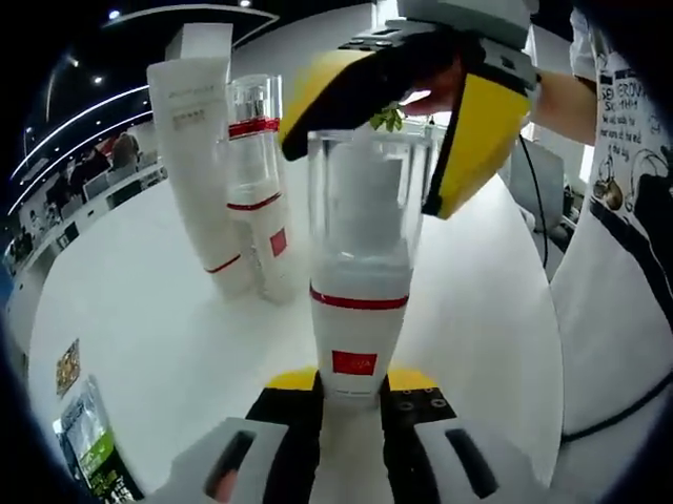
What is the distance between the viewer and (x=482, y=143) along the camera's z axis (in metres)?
0.039

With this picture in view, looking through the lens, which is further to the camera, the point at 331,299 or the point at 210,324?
the point at 210,324

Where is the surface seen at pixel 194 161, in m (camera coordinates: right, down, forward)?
(-0.092, -0.063, 0.100)

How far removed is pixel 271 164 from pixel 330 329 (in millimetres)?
108

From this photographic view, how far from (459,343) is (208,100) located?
23.1 cm

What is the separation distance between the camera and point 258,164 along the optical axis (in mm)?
112

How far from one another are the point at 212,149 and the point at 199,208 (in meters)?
0.039

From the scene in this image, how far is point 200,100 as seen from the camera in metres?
0.085

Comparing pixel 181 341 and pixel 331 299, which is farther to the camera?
pixel 181 341

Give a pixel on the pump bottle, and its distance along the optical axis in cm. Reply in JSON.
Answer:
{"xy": [362, 284], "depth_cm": 5.7}

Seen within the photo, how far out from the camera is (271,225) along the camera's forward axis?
0.423ft

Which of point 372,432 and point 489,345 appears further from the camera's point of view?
point 489,345

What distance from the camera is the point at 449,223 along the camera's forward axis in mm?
273

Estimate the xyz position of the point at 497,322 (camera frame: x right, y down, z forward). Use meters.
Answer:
(0.120, 0.046, 0.142)

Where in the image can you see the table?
[158,336]

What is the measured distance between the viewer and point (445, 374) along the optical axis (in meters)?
0.114

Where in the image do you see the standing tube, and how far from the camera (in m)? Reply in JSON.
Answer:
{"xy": [200, 158], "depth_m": 0.102}

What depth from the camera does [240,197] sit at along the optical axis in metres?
0.112

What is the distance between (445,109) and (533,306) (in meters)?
0.185

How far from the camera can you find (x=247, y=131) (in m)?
0.123
